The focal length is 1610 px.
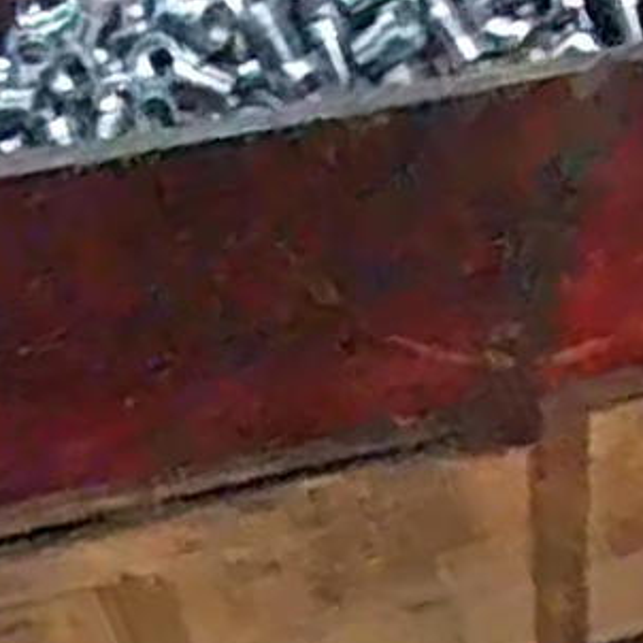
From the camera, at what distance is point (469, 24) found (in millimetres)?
635

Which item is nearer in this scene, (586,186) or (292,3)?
(586,186)

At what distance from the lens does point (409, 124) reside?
53.1cm

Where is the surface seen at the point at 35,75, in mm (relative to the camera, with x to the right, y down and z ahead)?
(-112, -97, 652)

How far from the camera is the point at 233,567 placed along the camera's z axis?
636 millimetres

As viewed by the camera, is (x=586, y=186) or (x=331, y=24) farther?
(x=331, y=24)

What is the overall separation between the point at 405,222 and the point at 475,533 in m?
0.162

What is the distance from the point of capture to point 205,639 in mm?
655

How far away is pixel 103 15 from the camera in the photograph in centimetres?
64.7

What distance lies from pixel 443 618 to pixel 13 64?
0.290m

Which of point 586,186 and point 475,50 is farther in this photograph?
point 475,50

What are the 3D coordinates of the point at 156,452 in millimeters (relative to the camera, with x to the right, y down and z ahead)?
(-61, 48, 598)

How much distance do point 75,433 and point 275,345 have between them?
0.078 m

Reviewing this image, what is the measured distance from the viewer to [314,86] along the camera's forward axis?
618 mm

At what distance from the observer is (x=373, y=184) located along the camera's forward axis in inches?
21.42

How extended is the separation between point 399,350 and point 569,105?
0.379ft

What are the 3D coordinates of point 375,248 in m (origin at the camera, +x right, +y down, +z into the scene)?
(0.019, -0.026, 0.561)

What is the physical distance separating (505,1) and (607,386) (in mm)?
158

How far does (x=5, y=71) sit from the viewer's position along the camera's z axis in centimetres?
66.6

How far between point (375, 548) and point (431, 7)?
0.718ft

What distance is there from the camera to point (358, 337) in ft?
1.915
